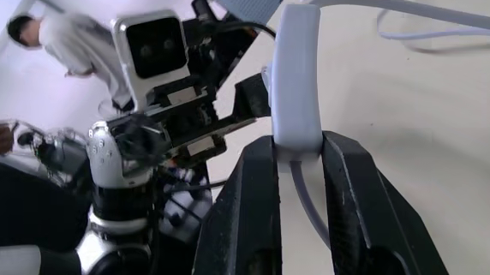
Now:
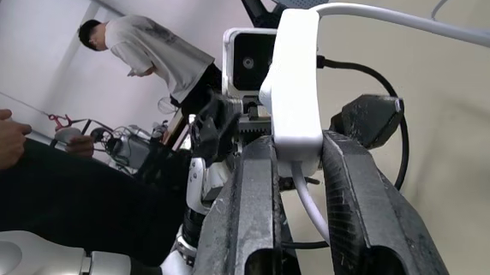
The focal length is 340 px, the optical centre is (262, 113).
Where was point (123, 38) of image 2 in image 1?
[61, 36]
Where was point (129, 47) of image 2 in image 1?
[67, 46]
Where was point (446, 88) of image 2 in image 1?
[361, 102]
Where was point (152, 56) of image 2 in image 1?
[93, 57]
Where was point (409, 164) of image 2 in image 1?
hidden
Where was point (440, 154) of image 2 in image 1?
hidden
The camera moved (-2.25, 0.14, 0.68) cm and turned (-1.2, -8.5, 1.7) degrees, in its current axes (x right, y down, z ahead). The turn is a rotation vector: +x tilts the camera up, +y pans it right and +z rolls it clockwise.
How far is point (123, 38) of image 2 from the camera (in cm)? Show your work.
Same point in image 1: (61, 36)
Lens distortion: small
With the camera's turn undone = (61, 36) rotated by (1.2, 8.5, -1.7) degrees = (121, 39)
Shift in x = 121 − 123 = -2 px, too small to triangulate
Depth by eye ≈ 165.0 cm
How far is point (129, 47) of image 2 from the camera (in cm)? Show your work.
Same point in image 1: (67, 46)
Lens distortion: small
With the camera's turn undone = (67, 46) rotated by (1.2, 8.5, -1.7) degrees = (127, 48)
Shift in x = 127 − 129 = -2 px, too small to triangulate
Depth by eye ≈ 167.0 cm
